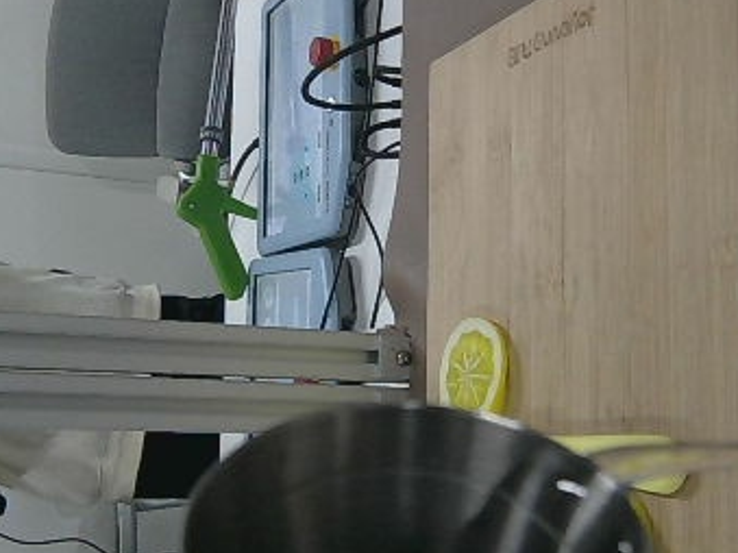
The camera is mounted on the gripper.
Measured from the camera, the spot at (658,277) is 41.8 cm away.
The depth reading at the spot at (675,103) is 41.6 cm.
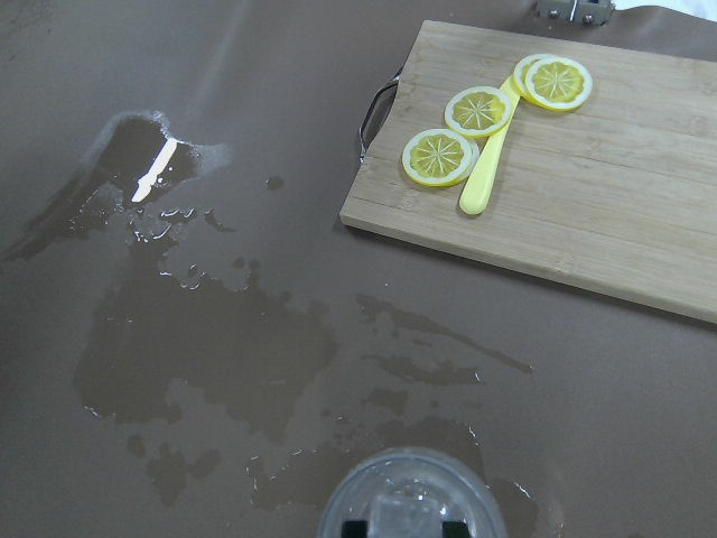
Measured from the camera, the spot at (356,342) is 41.0 cm away.
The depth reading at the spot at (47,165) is 54.1 cm.
